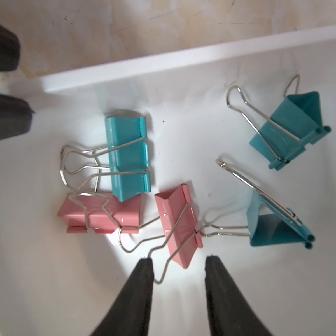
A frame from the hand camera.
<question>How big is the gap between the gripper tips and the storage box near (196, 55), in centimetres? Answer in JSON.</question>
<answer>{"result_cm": 9.5}</answer>
